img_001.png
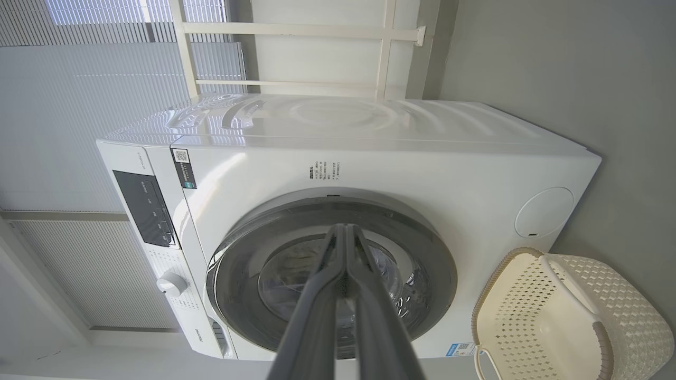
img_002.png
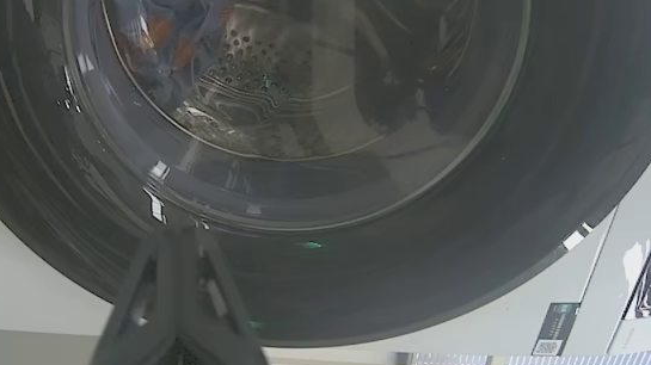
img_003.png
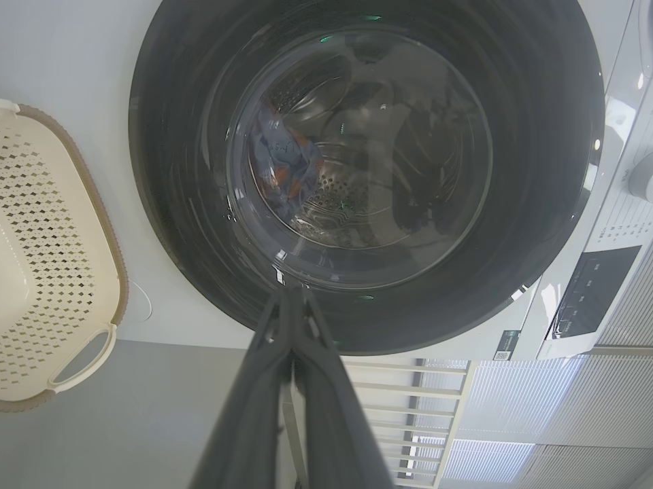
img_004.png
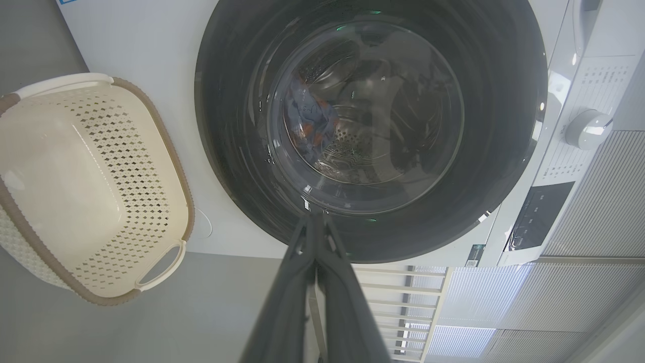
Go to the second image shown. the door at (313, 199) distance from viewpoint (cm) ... 45.4
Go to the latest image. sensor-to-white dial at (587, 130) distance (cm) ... 31.1
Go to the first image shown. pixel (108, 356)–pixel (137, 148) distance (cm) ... 209.3
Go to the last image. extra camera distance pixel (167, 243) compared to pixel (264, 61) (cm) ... 11.4
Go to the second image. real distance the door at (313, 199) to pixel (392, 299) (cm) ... 9.0
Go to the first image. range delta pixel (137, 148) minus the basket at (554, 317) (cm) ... -14.0
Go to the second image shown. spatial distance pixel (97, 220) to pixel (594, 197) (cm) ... 31.6
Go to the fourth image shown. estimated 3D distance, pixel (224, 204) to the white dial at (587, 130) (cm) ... 58.7
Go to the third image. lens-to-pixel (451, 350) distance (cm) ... 49.6
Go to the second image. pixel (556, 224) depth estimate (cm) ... 40.2
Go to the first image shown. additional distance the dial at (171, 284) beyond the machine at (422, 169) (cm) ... 10.5
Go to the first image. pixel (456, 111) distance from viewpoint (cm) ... 58.5
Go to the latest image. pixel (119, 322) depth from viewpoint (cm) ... 43.6
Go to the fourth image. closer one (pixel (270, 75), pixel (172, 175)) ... pixel (270, 75)
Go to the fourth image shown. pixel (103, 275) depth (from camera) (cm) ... 36.0
